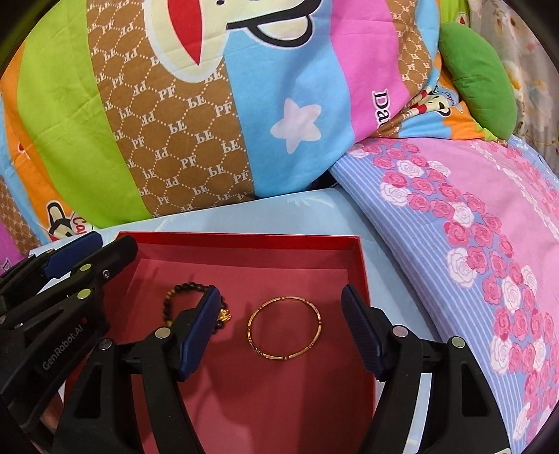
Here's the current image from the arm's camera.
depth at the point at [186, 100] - 16.5 cm
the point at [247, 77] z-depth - 16.4 cm
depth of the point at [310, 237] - 16.7 cm
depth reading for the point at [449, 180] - 21.1 cm
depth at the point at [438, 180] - 21.3 cm
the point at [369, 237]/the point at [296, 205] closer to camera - the point at [369, 237]
